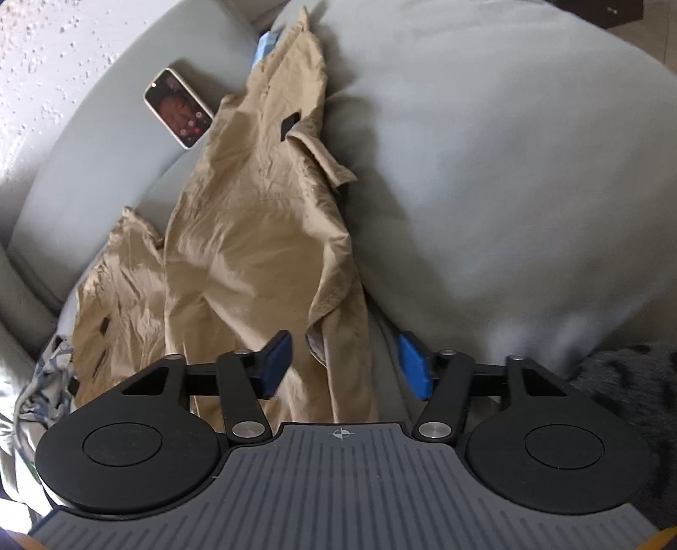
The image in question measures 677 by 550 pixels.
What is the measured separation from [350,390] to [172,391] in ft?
0.28

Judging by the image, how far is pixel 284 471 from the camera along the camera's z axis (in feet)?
0.15

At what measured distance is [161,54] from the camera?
0.40m

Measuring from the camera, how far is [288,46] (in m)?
0.34

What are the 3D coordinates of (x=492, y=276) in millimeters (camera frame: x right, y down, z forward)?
(79, 4, 153)

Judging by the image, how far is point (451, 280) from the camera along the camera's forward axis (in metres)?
0.17

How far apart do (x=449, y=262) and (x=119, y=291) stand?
1.495 ft

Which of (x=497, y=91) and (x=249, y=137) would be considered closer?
(x=497, y=91)

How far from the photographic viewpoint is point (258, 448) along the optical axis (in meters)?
0.05

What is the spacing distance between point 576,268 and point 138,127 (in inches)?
26.57

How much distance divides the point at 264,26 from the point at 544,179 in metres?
0.58

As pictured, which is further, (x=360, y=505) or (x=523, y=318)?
(x=523, y=318)

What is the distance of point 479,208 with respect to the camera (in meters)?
0.16

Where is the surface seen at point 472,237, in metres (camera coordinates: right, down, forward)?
(0.072, -0.017, 0.163)

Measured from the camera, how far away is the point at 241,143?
0.36 m

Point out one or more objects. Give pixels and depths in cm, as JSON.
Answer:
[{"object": "shorts", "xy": [271, 237], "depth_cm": 27.2}]

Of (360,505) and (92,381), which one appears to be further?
(92,381)

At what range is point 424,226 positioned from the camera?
0.18m
